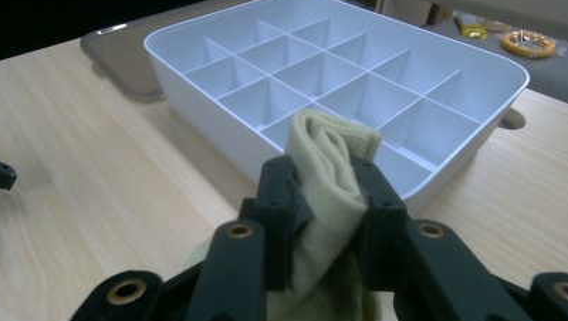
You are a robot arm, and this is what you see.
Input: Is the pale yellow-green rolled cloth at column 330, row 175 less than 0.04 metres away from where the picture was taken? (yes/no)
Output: No.
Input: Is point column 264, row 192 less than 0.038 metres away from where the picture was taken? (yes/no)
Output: No.
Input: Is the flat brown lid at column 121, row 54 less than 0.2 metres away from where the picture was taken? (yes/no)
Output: No.
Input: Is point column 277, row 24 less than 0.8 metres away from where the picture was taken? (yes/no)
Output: Yes.
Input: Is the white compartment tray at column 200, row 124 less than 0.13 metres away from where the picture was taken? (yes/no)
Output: No.
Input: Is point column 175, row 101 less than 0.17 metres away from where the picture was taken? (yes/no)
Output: No.
